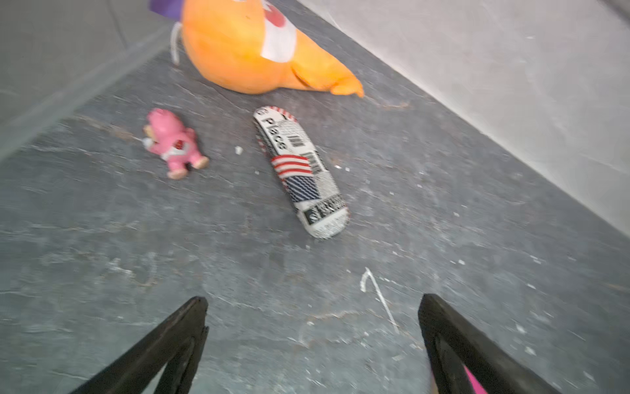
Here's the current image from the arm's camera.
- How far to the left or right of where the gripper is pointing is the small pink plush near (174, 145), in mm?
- 130 mm left, approximately.
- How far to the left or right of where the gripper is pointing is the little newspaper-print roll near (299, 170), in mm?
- 15 mm left, approximately.
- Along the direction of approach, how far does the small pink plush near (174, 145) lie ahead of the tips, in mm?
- 138 mm more.
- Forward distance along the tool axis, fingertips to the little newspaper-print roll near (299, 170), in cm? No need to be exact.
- 16 cm forward.
